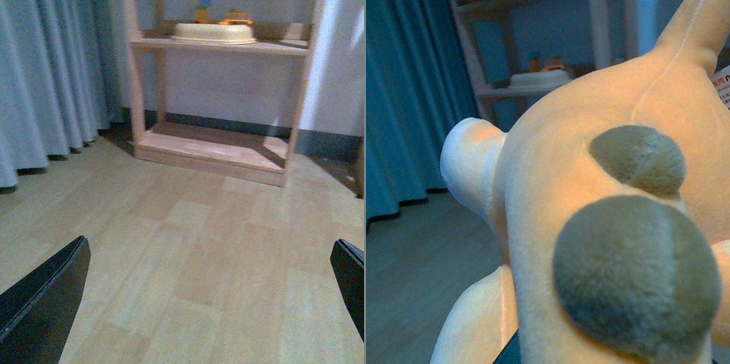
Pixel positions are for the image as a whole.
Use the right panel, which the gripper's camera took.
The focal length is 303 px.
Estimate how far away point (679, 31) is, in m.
0.136
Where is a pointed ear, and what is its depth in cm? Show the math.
Pixel: (695, 31)
Edges: (675, 13), (726, 38)
Apparent size = √((726 − 675)² + (38 − 13)²) = 57 px
Physical size ≈ 2.6 cm
Depth = focal length × physical size ÷ apparent size = 303 × 2.6 ÷ 57 = 13.8 cm
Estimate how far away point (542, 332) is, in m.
0.065
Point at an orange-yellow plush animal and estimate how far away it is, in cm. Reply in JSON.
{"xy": [619, 166], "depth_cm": 6.9}
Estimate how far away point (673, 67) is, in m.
0.129
